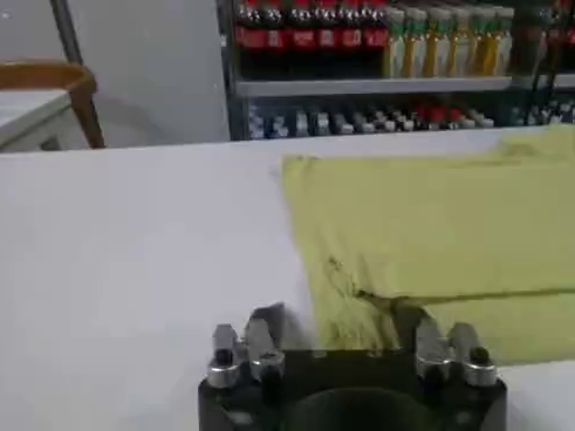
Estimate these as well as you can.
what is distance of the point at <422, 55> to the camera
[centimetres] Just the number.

118

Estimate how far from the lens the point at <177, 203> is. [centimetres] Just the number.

37

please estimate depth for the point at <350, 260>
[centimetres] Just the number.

27

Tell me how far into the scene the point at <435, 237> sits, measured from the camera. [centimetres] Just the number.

30

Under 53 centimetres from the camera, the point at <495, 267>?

Yes

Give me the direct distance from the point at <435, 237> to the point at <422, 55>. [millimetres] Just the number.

1070

